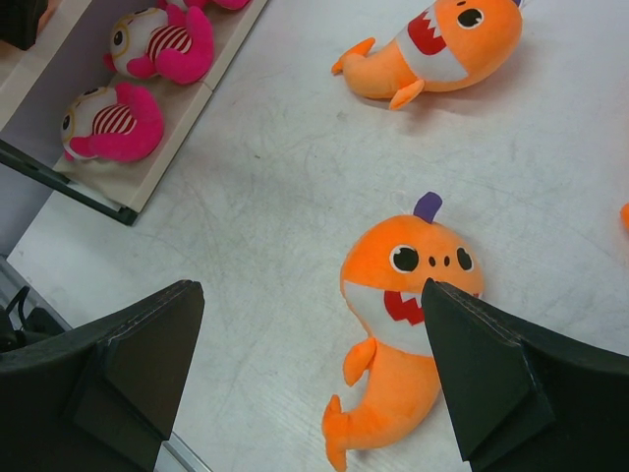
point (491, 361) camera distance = 92 mm.
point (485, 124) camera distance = 432 mm.
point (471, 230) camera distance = 396 mm.
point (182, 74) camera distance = 577 mm.
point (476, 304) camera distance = 110 mm.
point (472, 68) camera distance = 392 mm.
